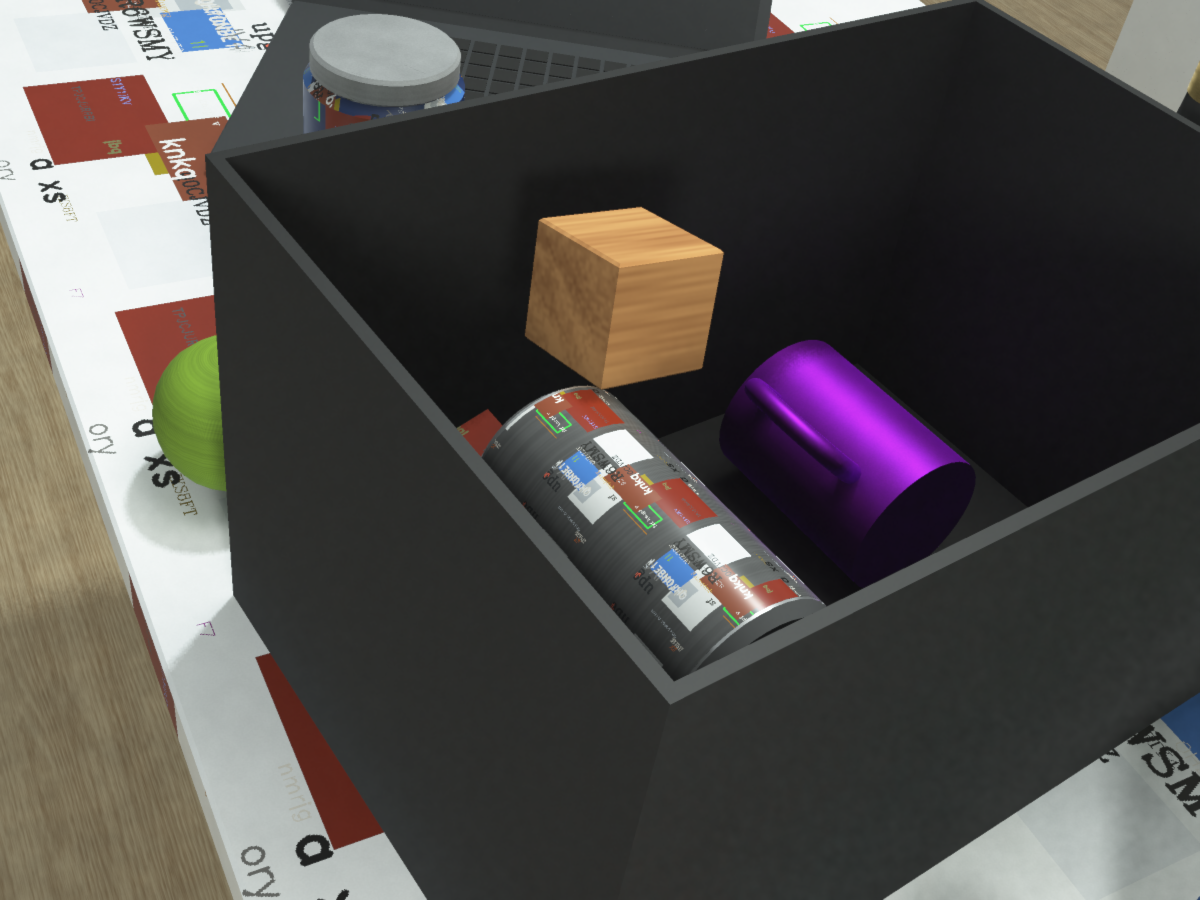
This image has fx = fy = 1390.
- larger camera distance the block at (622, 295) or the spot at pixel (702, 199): spot at pixel (702, 199)
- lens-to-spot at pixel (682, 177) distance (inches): 23.8
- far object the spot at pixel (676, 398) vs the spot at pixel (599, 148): spot at pixel (676, 398)
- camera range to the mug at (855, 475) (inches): 24.2
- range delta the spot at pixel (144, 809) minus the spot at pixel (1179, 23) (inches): -41.9
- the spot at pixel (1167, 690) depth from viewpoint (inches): 23.7
